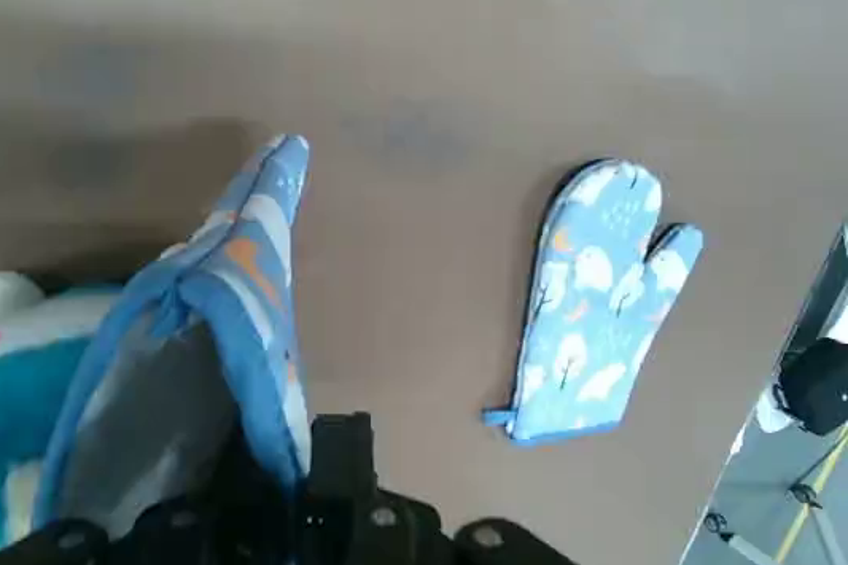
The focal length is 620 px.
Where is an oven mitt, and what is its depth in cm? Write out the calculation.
Position in the image: (610, 280)
Edge pixels: (524, 443), (650, 174)
Span in the image = sqrt((650 - 524)^2 + (443 - 174)^2) = 297 px
Real span ≈ 25.8 cm
Distance from the camera = focal length * real span / span in the image = 620 * 25.8 / 297 = 53.9 cm
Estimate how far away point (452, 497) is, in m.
0.582
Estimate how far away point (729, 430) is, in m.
0.691
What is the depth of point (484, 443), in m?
0.567
